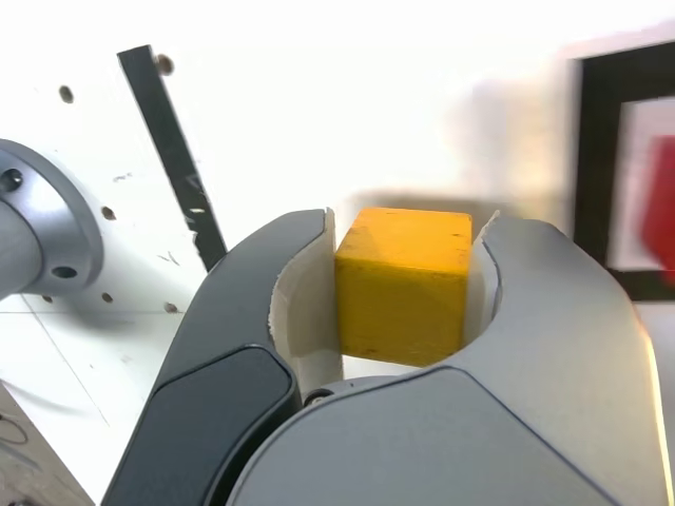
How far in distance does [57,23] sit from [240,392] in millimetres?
215

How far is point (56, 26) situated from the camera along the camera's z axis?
0.636ft

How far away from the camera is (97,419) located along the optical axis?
371mm

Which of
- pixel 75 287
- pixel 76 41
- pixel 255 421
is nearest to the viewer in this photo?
pixel 255 421

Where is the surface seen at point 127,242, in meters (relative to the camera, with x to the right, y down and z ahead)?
(-0.127, -0.007, 0.251)

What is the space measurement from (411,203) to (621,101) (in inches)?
3.41

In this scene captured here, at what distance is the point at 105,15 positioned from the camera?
0.18m

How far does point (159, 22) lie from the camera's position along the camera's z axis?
0.589 ft

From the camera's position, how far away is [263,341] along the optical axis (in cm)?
7.5

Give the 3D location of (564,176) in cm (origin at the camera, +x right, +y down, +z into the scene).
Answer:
(9.3, -3.1, 16.6)

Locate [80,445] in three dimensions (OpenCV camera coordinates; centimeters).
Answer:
(-25.3, 19.1, 40.6)

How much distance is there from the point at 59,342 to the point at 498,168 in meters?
0.34

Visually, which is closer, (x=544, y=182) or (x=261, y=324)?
(x=261, y=324)

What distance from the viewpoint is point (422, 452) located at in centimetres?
5.2

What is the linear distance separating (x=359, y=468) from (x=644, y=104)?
0.544 ft

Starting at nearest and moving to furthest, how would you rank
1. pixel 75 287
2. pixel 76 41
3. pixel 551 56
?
pixel 551 56 → pixel 76 41 → pixel 75 287

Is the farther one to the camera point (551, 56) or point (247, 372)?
point (551, 56)

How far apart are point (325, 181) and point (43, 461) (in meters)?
2.95

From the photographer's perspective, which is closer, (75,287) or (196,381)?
(196,381)

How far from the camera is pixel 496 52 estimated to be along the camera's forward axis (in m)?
0.15

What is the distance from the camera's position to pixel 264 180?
204 mm

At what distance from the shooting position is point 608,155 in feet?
0.52

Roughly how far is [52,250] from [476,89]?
24.6cm
